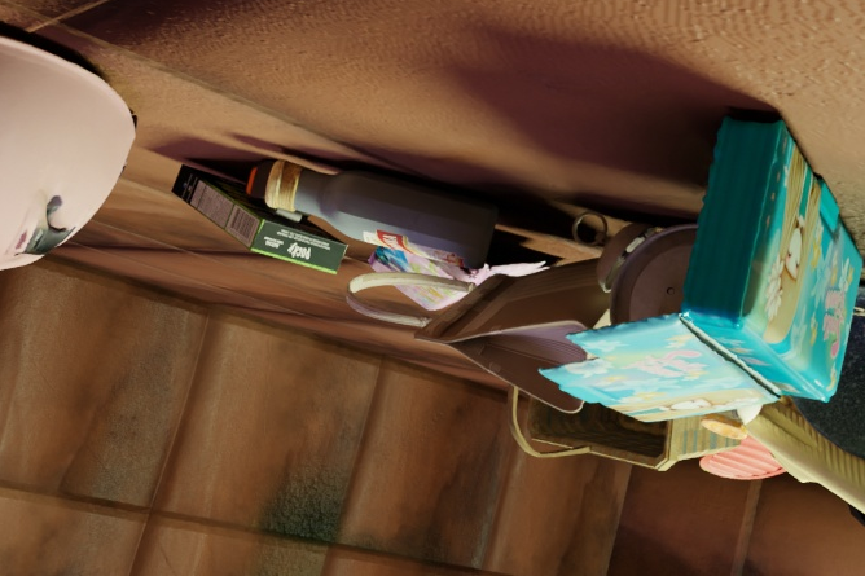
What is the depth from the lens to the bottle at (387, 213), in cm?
84.1
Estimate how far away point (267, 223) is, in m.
0.941
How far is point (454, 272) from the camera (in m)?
1.001
